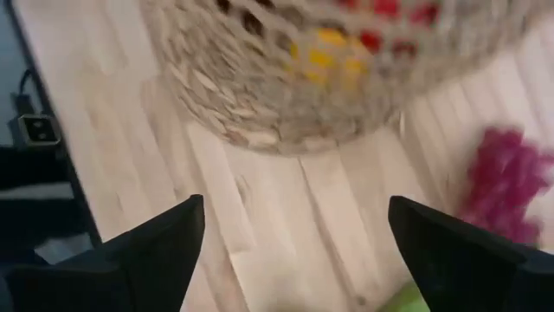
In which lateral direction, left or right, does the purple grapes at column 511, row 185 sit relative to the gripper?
right
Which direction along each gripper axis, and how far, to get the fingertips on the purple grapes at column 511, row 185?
22.5 centimeters right / 6.9 centimeters down / 15.4 centimeters forward
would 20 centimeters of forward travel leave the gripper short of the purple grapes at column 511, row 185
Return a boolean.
false
